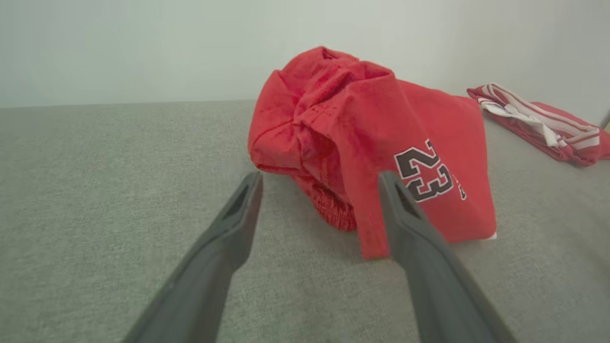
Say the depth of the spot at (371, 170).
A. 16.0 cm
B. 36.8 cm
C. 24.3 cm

A

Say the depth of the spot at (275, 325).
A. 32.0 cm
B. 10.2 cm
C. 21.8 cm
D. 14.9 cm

D

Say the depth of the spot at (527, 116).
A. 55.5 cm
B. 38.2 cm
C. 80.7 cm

B

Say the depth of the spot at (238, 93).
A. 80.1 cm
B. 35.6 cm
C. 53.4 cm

C

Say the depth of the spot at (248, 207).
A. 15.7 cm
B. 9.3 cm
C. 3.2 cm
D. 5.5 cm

B

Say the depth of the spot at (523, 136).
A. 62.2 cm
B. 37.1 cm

B

